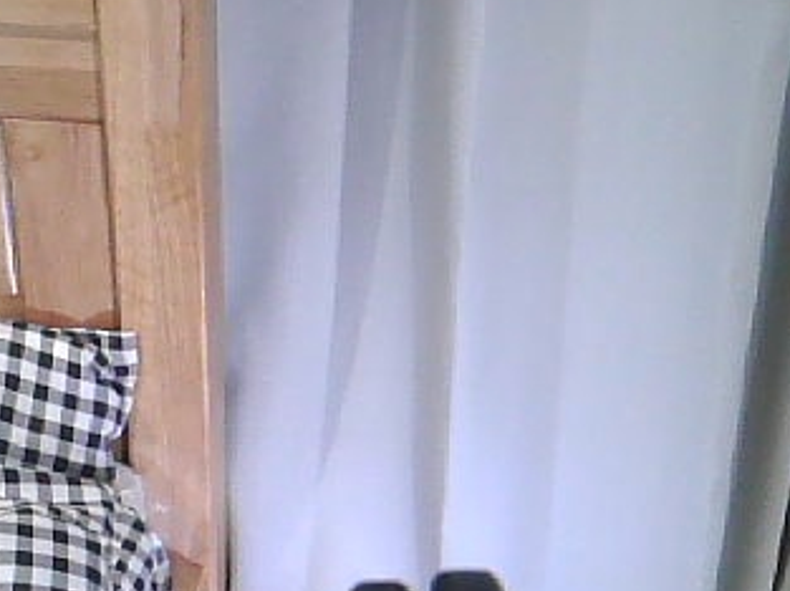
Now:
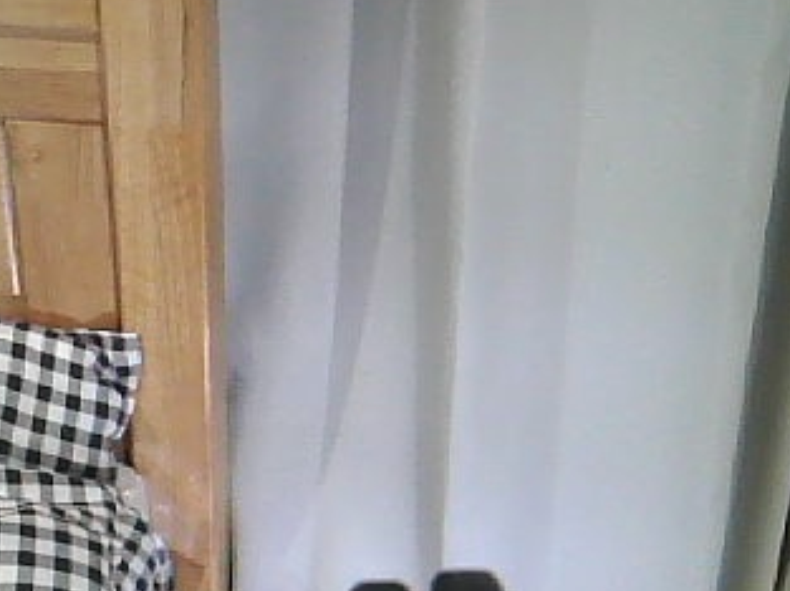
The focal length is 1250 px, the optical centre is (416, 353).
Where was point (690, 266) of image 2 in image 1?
[689, 264]
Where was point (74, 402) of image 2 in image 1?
[72, 402]
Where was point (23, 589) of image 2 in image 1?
[21, 589]
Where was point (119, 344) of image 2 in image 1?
[117, 343]
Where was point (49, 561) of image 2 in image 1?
[47, 561]
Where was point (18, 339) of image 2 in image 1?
[16, 338]
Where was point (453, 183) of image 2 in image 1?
[451, 181]
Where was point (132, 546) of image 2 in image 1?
[130, 546]
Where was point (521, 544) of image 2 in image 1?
[520, 544]
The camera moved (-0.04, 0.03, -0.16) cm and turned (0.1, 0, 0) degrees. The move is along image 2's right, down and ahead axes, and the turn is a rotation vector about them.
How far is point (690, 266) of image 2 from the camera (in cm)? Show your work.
Same point in image 1: (689, 264)
Lens distortion: small
Without the rotation = (689, 264) rotated by (-0.1, 0, 0) degrees = (689, 266)
Disparity in x = 689 − 690 = -1 px, too small to triangulate
Depth by eye ≈ 93.3 cm
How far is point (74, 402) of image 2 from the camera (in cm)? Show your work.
Same point in image 1: (72, 402)
Lens distortion: small
Without the rotation = (72, 402) rotated by (-0.1, 0, 0) degrees = (72, 404)
Disparity in x = 72 − 74 = -2 px, too small to triangulate
Depth by eye ≈ 85.2 cm
